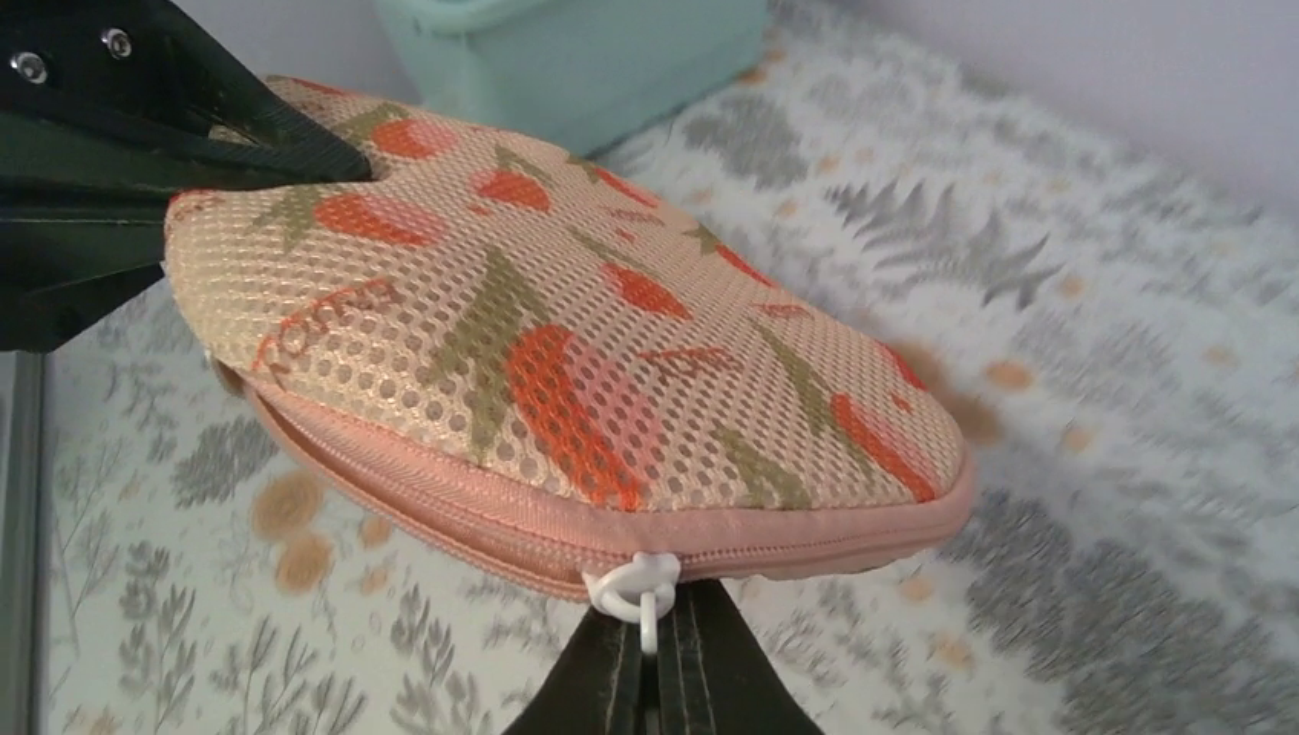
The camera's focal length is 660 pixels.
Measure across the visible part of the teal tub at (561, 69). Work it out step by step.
Real size ≈ 26.0 cm
Edge pixels: (411, 77), (732, 77)
Apparent size = 732 - 411 = 321 px
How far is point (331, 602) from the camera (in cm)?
31.6
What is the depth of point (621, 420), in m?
0.096
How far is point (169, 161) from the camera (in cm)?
13.3
